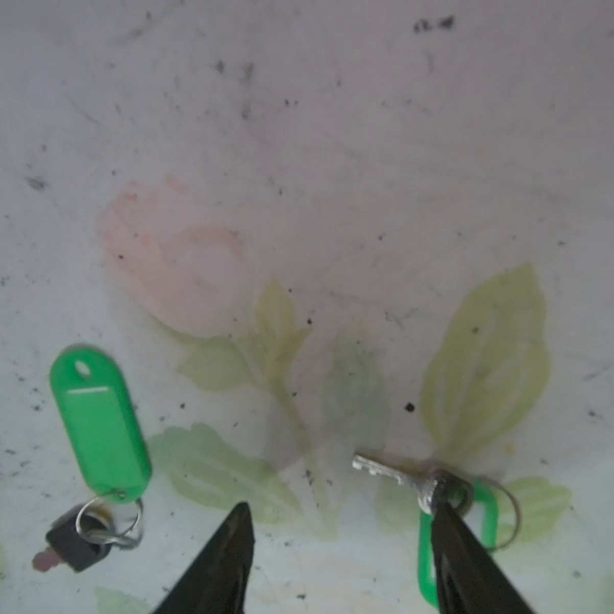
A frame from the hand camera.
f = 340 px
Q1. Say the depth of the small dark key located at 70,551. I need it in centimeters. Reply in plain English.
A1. The estimated depth of the small dark key located at 70,551 from the camera is 11.8 centimeters.

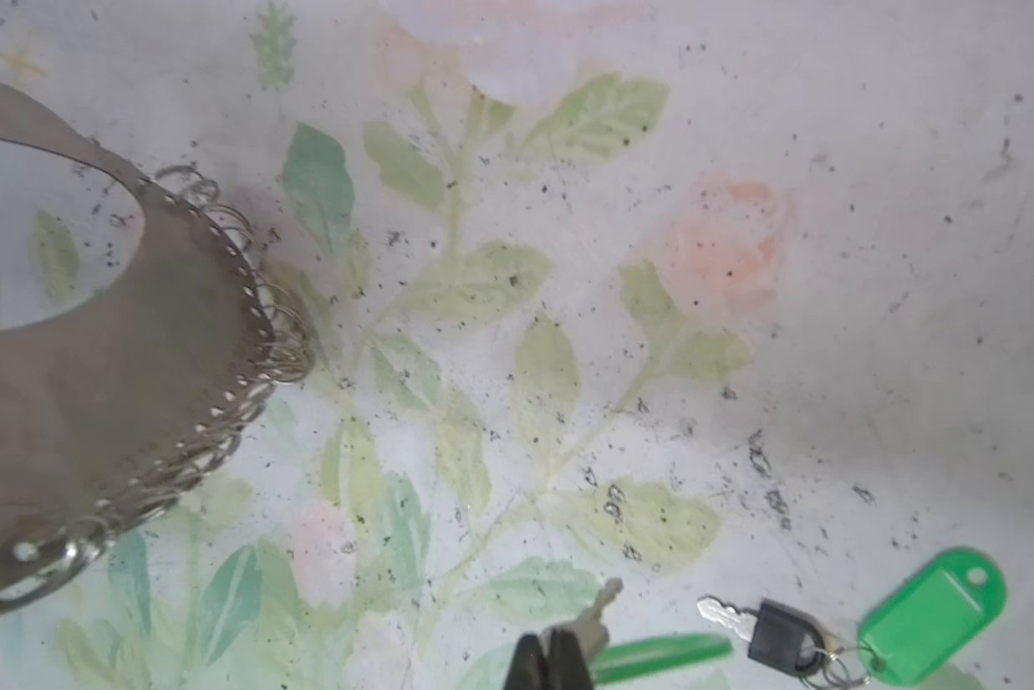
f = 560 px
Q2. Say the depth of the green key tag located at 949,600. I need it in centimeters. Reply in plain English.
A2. The estimated depth of the green key tag located at 949,600 from the camera is 17.6 centimeters.

